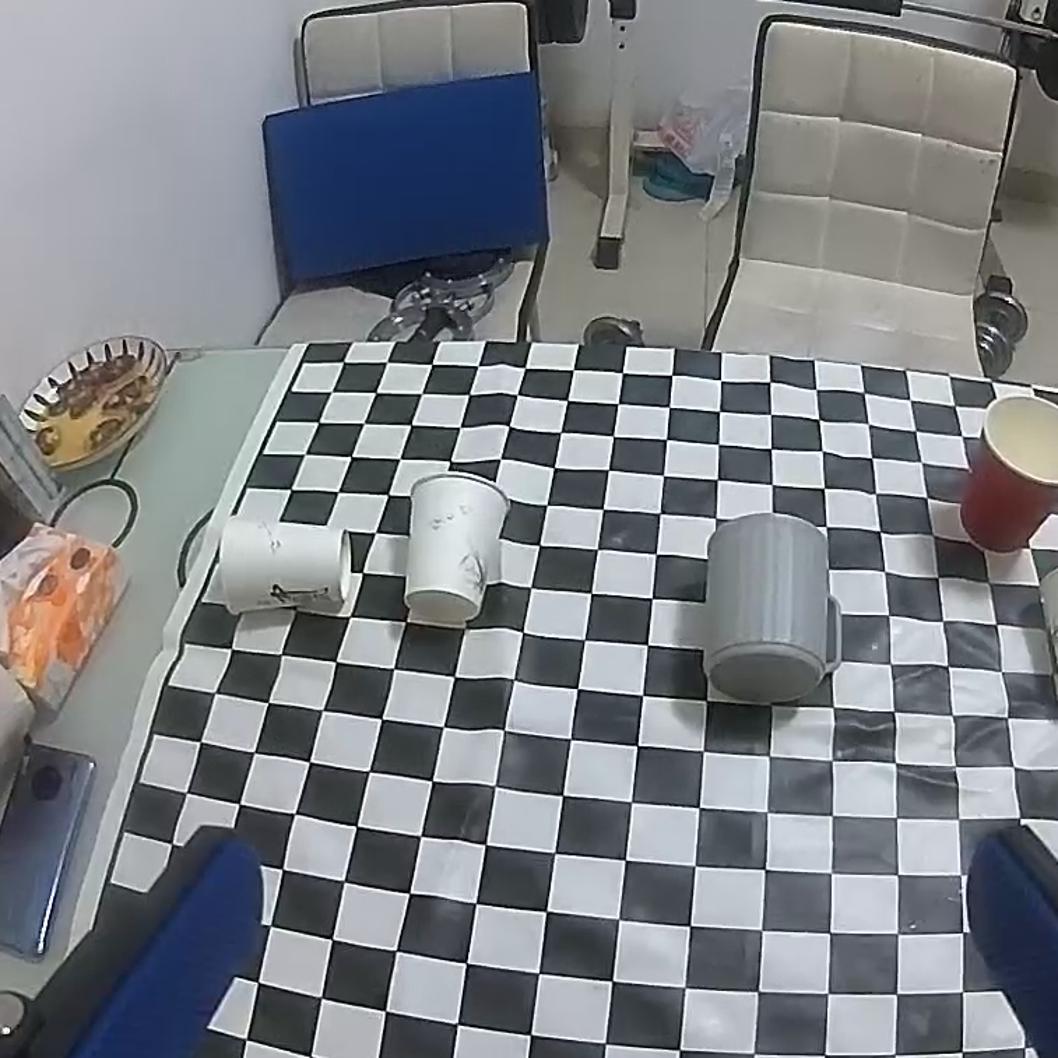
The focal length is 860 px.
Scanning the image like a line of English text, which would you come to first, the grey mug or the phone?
The phone
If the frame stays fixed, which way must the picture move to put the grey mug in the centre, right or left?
Left
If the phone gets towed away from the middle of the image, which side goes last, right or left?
Right
